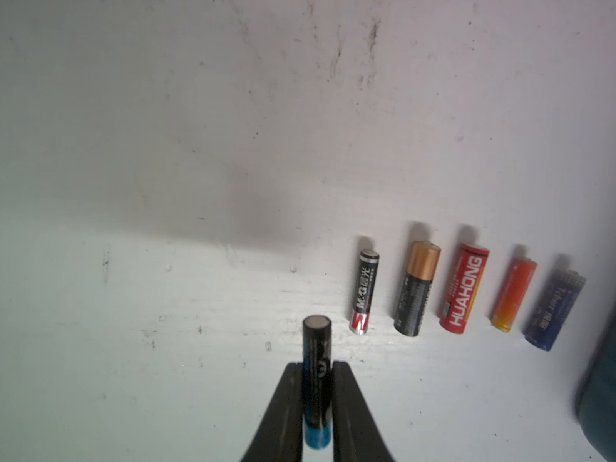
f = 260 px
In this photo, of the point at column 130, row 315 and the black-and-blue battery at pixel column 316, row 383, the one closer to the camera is the black-and-blue battery at pixel column 316, row 383.
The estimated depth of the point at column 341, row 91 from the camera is 117 millimeters.
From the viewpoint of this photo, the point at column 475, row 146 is 129 millimeters away.
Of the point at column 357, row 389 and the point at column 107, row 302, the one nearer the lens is the point at column 357, row 389.
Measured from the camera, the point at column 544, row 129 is 130 millimeters away.
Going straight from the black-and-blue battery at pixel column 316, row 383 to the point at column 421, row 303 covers 78 millimeters.
